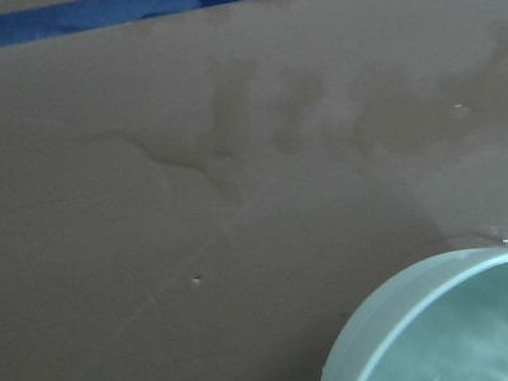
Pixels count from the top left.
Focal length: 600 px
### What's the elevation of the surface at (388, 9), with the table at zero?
0.0 centimetres

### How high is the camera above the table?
20.4 centimetres

